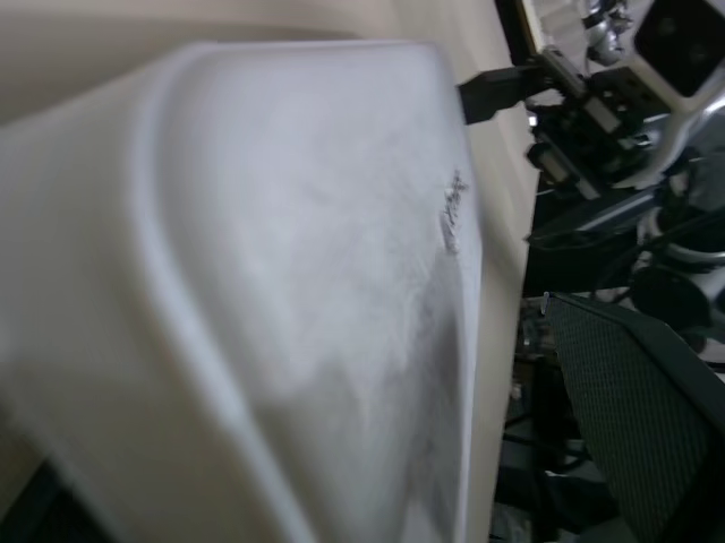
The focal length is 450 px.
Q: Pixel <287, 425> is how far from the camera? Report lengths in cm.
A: 8.2 cm
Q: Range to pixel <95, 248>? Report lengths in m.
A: 0.073 m
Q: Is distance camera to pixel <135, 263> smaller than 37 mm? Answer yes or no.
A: no
